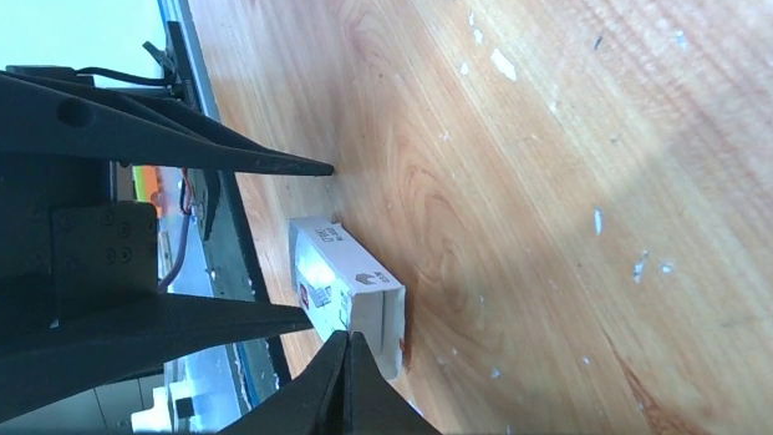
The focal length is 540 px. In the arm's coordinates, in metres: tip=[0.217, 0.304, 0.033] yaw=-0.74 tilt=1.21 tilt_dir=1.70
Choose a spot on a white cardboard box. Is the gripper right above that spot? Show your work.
White cardboard box: pixel (350, 294)
Spot straight below the gripper: (399, 334)
Offset right in the image: about -0.001 m
Offset up in the image: about 0.013 m
Image right, in the arm's axes = (cos(yaw), sin(yaw)) = (cos(-0.74), sin(-0.74)) = (0.738, -0.674)
Image up, in the arm's axes = (-sin(yaw), cos(yaw)) = (0.674, 0.738)
Move = offset right * image right + offset up * image up = -0.001 * (0.738, -0.674) + 0.013 * (0.674, 0.738) = (0.008, 0.010) m
Goal = tip + move = (0.217, 0.304) + (0.008, 0.010) = (0.225, 0.314) m
Length of the move = sqrt(0.008^2 + 0.010^2) = 0.013 m
Lined up (within 0.02 m)? 0.013 < 0.02, so yes
